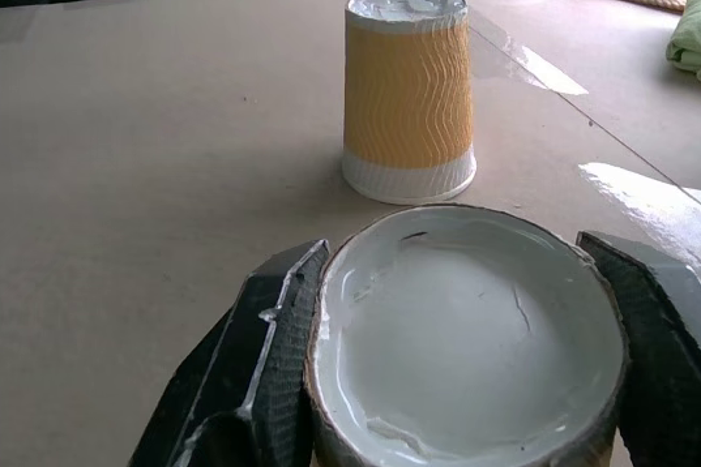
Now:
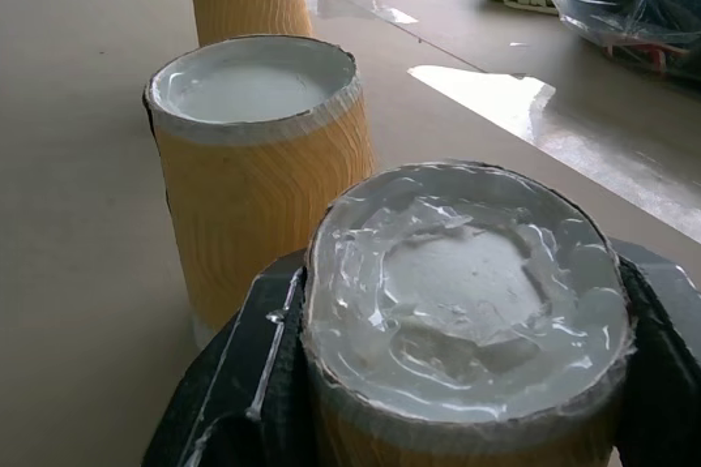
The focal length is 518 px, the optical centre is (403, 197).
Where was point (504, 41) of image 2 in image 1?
[698, 135]
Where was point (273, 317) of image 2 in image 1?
on the gripper
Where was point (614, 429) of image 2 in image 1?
on the gripper
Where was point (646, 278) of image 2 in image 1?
on the gripper
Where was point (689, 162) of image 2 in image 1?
out of view
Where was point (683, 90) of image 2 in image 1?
out of view
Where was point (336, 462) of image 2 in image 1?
on the gripper
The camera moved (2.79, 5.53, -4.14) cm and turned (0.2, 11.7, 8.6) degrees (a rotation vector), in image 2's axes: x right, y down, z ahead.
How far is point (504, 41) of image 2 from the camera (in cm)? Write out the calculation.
Match in image 1: (698, 135)
Lens distortion: small
Corrected for the turn = (698, 135) rotated by (-0.2, -11.7, -8.6) degrees = (560, 110)
Disparity in y = 110 - 41 = 69 px
Pixels from centre = 110 - 197 = -87 px
Depth = (focal length * move down - pixels from centre * move ahead) / disparity = (518 * 5.53 - (-87) * (-4.14)) / 69 = (2864.54 - 360.18) / 69 = 2504.36 / 69 = 36.3 cm
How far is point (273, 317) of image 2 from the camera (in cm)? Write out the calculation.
Match in image 1: it moves with the camera, so can't triangulate
Depth by eye ≈ 6.9 cm
